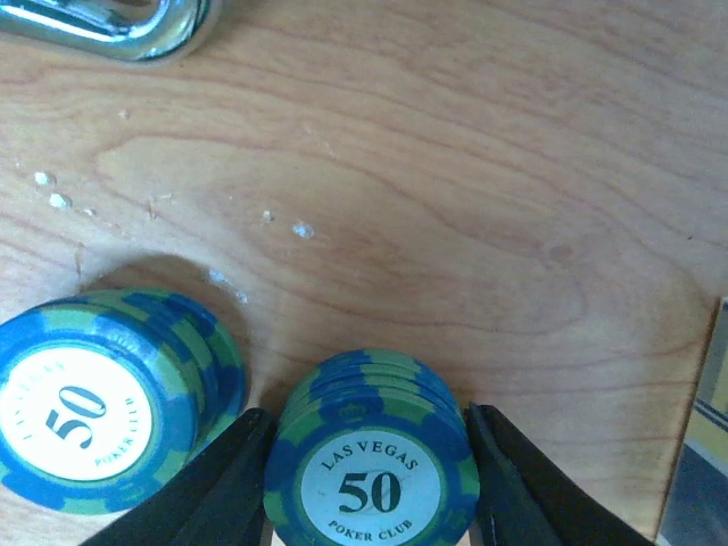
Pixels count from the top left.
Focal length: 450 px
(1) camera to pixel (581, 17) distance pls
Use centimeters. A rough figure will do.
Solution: Close to 8 centimeters.
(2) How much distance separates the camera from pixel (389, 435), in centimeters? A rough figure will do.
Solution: I'd say 8 centimeters.
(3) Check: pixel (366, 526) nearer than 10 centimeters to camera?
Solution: yes
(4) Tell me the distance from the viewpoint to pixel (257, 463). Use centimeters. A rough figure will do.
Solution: 8 centimeters, roughly.
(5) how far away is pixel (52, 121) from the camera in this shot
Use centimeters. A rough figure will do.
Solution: Its depth is about 8 centimeters.
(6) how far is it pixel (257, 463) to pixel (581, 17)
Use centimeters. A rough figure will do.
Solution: I'd say 10 centimeters.
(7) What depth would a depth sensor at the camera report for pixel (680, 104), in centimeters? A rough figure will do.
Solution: About 9 centimeters.
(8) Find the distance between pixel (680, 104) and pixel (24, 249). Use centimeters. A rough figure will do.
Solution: Estimated: 13 centimeters.
